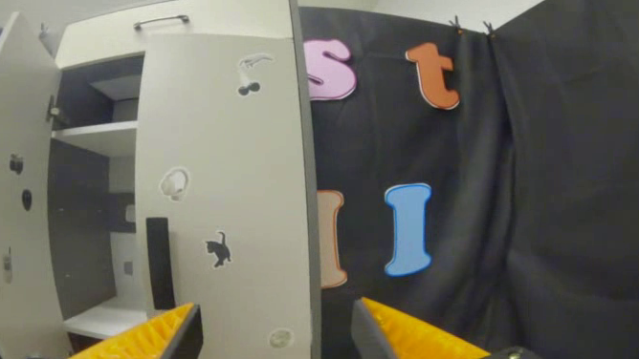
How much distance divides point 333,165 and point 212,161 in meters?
0.522

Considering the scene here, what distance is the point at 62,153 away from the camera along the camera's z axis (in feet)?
1.543

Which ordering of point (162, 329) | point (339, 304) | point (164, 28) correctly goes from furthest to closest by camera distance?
point (339, 304), point (164, 28), point (162, 329)

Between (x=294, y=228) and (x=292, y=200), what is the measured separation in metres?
0.050

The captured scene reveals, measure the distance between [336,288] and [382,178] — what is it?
413 mm

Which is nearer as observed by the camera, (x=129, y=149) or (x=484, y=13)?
(x=129, y=149)

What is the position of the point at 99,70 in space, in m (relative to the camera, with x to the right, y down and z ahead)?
(-0.451, -0.267, 0.481)

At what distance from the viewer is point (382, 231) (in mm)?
933

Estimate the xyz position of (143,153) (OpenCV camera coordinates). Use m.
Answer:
(-0.254, -0.044, 0.390)

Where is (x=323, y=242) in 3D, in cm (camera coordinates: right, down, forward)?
(1.6, 21.1, 89.4)

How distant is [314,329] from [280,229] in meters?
0.203

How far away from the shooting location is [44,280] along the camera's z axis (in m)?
0.361

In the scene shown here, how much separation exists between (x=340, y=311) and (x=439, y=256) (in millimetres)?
393

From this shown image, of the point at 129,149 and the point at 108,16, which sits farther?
the point at 129,149

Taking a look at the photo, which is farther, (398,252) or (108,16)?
(398,252)

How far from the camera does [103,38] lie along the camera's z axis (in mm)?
453

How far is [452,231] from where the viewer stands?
975 mm

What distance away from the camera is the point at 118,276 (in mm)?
683

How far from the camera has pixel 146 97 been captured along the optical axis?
1.295ft

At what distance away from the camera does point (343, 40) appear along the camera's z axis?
946mm

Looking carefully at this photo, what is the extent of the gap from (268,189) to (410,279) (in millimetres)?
724

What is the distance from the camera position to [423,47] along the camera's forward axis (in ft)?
3.278

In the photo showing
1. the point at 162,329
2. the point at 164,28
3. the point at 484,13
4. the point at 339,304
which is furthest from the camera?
the point at 484,13
